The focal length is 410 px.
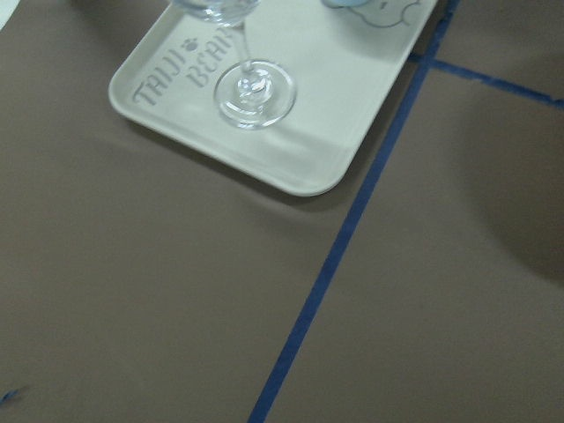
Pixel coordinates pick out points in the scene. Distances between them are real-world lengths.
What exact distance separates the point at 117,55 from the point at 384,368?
361 millimetres

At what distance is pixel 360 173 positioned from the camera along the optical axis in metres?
0.323

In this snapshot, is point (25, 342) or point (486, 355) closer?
point (486, 355)

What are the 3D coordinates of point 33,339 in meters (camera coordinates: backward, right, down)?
(-0.306, -0.187, 0.094)

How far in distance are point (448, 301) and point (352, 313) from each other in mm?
66

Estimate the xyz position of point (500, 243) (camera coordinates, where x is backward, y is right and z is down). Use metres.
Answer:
(-0.289, 0.154, 0.021)

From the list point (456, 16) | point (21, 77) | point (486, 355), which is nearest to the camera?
point (486, 355)

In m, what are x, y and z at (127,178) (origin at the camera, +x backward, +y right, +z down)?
(-0.344, -0.130, -0.030)

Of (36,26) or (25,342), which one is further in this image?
(36,26)

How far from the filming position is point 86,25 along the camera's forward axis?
1.343 ft

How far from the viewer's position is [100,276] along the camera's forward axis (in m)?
0.318

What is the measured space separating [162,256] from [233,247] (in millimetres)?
56

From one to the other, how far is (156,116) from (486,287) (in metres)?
0.297

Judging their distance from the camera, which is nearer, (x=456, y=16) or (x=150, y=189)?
(x=150, y=189)

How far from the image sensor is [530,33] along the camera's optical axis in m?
0.349

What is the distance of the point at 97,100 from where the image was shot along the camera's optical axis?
0.376 metres

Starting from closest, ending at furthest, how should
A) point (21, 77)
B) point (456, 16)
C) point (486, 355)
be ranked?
point (486, 355) → point (456, 16) → point (21, 77)

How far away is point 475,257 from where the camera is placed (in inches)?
11.33

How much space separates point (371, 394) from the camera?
10.52 inches

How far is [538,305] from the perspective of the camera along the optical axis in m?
0.274

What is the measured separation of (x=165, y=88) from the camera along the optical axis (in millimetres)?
371

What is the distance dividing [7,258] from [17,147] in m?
0.104

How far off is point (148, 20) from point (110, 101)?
0.314ft
